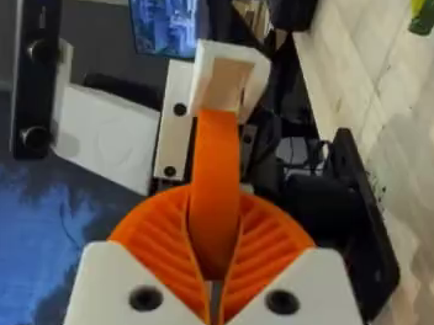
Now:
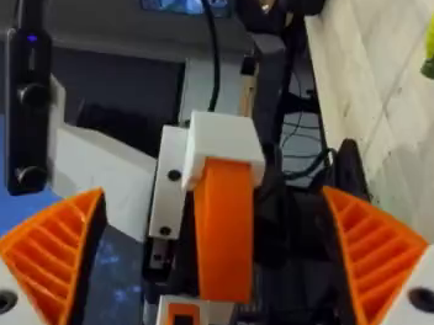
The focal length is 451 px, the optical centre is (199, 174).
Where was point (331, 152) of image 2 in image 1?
[325, 144]
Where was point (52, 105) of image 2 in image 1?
[59, 64]
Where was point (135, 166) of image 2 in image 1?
[139, 115]
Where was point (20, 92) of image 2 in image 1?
[29, 49]
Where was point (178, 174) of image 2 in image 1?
[183, 107]
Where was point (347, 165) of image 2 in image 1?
[342, 152]
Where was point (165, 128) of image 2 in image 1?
[170, 70]
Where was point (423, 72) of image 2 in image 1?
[410, 29]
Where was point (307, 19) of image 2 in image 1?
[296, 35]
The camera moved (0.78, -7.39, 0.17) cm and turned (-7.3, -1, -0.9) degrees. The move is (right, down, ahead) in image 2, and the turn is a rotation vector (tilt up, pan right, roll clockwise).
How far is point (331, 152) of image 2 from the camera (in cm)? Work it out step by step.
Match in image 1: (325, 144)
Lens distortion: small
Without the rotation = (325, 144) rotated by (7.3, 1, 0.9) degrees = (337, 87)
Parallax in y = 87 − 152 = -65 px
Pixels from centre = 87 − 174 = -87 px
Depth = (focal length × move down − pixels from centre × move ahead) ÷ parallax = (451 × (-7.39) − (-87) × 0.17) ÷ (-65) = (-3332.89 − (-14.79)) ÷ (-65) = -3318.1 ÷ (-65) = 51.0 cm
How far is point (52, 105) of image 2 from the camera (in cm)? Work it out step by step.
Match in image 1: (59, 64)
Lens distortion: small
Without the rotation = (59, 64) rotated by (7.3, 1, 0.9) degrees = (64, -1)
Parallax in y = -1 − 105 = -106 px
Pixels from centre = -1 − 174 = -175 px
Depth = (focal length × move down − pixels from centre × move ahead) ÷ parallax = (451 × (-7.39) − (-175) × 0.17) ÷ (-106) = (-3332.89 − (-29.75)) ÷ (-106) = -3303.14 ÷ (-106) = 31.2 cm
